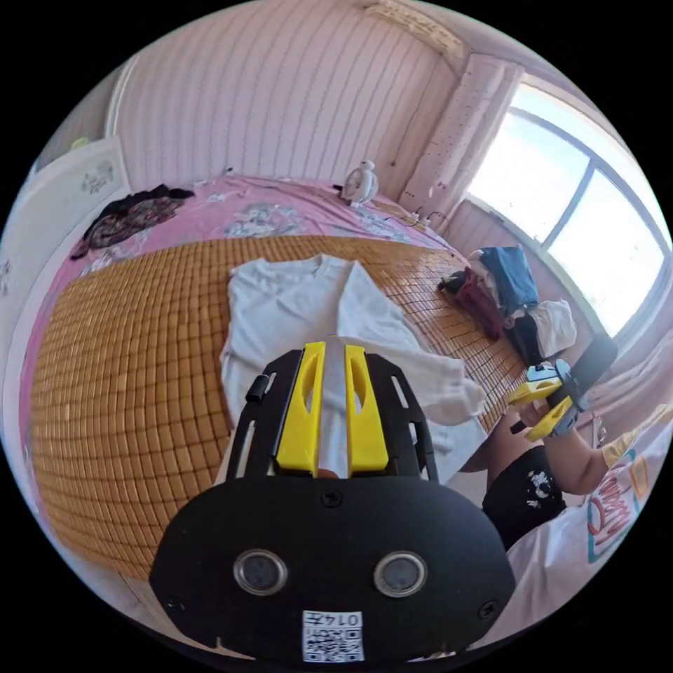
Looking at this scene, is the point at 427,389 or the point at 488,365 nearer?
the point at 427,389

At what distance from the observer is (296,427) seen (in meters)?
0.07

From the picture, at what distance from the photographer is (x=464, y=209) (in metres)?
1.45

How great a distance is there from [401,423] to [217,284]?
54.5 centimetres

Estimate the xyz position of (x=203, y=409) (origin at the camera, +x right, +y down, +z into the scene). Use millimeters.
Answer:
(-237, 116, 285)

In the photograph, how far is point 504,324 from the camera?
0.65 metres

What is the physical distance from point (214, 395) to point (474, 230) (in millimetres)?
2217

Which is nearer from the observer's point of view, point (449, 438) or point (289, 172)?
point (449, 438)

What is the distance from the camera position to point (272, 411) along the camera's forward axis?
0.08m

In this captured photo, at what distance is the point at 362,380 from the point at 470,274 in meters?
0.95

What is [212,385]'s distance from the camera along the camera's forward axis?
313 mm

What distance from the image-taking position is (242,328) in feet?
1.29

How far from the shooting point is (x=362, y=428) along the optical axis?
0.235 ft

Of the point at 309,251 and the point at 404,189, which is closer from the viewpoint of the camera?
the point at 309,251

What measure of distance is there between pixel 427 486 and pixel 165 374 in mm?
438

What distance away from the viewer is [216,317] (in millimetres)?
395

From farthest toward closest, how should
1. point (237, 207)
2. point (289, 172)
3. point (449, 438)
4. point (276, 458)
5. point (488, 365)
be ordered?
1. point (289, 172)
2. point (237, 207)
3. point (488, 365)
4. point (449, 438)
5. point (276, 458)

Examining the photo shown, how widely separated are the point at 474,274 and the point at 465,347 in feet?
1.22

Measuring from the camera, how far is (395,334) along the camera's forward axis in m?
0.52

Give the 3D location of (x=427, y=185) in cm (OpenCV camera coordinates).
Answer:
(93.5, -167.1, 158.7)

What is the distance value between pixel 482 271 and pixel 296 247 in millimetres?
732

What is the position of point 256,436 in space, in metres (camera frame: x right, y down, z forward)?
(-0.032, 0.036, 0.066)

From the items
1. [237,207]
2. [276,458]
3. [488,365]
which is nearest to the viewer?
[276,458]
